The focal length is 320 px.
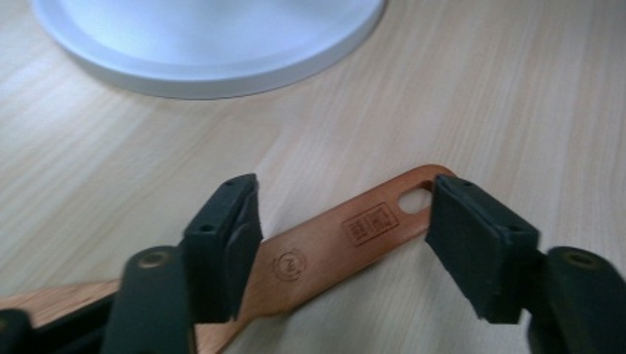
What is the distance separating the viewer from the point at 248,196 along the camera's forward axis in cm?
8.8

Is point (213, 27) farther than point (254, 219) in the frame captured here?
Yes

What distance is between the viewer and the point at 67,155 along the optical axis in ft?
0.47

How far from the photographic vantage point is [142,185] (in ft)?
0.45

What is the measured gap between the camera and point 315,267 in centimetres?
11.7

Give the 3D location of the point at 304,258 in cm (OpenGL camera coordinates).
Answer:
(-0.3, -3.0, -11.8)

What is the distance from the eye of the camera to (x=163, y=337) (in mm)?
48

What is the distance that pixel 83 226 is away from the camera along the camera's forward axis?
12.8 centimetres

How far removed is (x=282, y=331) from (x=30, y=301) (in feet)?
0.30

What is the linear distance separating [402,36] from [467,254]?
0.14m

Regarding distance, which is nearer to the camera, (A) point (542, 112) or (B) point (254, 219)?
(B) point (254, 219)

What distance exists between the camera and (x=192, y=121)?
15.2cm

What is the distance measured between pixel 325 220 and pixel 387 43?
0.371ft

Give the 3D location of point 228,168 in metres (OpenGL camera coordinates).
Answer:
(-0.038, 0.004, -0.141)

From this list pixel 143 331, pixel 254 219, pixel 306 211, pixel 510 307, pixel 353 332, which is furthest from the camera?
pixel 306 211

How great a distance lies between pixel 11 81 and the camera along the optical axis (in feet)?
0.52

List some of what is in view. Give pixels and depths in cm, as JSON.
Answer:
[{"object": "handle", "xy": [347, 233], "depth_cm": 12.3}]

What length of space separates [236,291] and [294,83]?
0.12 meters
